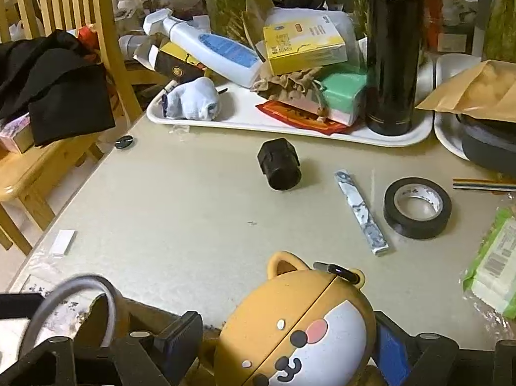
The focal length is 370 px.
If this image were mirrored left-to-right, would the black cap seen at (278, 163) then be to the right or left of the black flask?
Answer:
right
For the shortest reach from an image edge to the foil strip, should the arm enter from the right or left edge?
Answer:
right
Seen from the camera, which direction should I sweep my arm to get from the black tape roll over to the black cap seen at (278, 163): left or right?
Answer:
left
